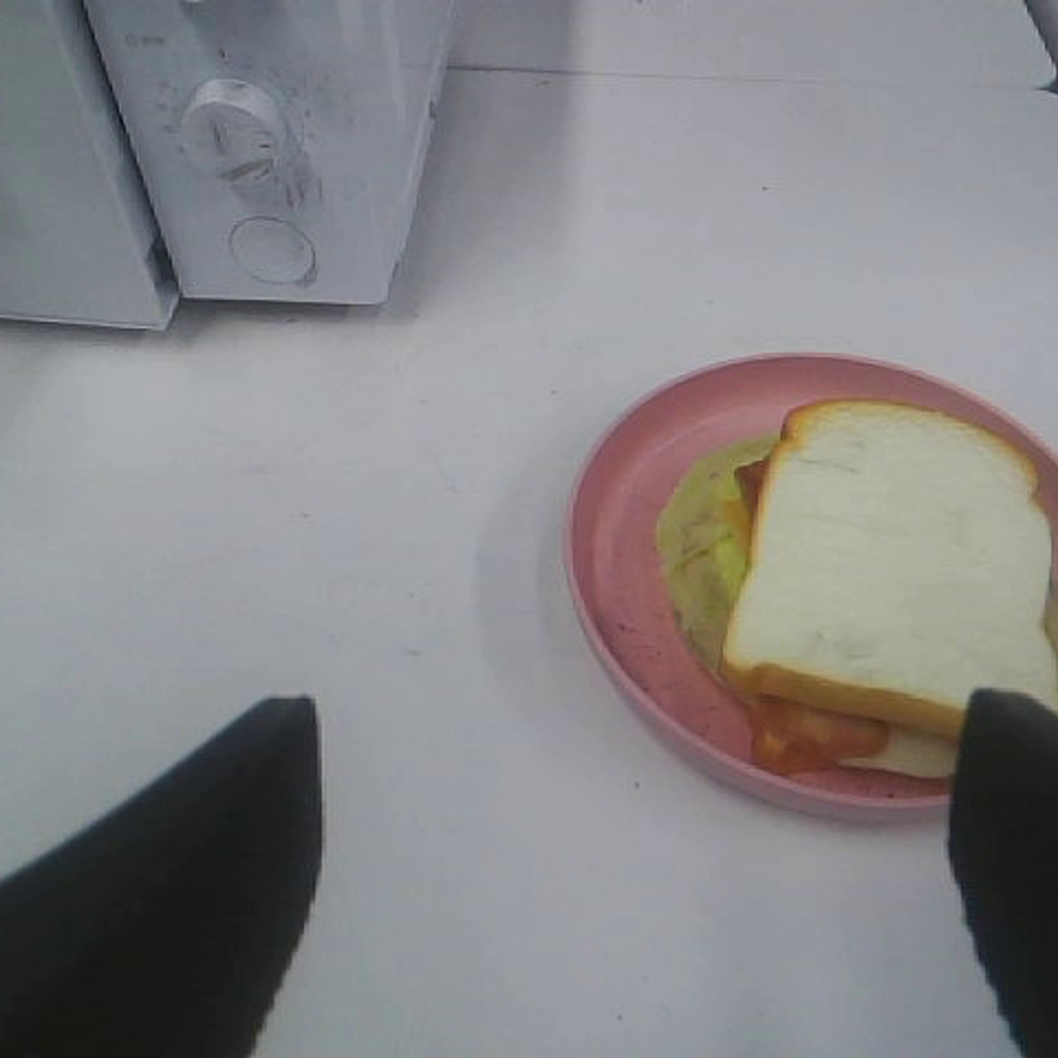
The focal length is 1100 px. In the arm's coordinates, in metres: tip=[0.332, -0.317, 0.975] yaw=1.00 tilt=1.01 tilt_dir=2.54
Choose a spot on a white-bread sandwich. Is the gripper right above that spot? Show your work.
White-bread sandwich: pixel (893, 578)
Going straight down, the gripper lands: below the picture
Error right in the picture ≈ 0.104 m
Error up in the picture ≈ 0.155 m
Picture right, in the arm's axes = (cos(yaw), sin(yaw)) = (cos(1.00), sin(1.00)) = (0.540, 0.841)
Picture up, in the arm's axes = (-sin(yaw), cos(yaw)) = (-0.841, 0.540)
Move = error right × picture right + error up × picture up = 0.104 × (0.540, 0.841) + 0.155 × (-0.841, 0.540) = (-0.074, 0.171) m
New position = tip + move = (0.332, -0.317) + (-0.074, 0.171) = (0.258, -0.146) m
Distance to move = √((-0.074)² + 0.171²) = 0.186 m
Lined up (within 0.02 m)? 0.186 ≥ 0.02, so no
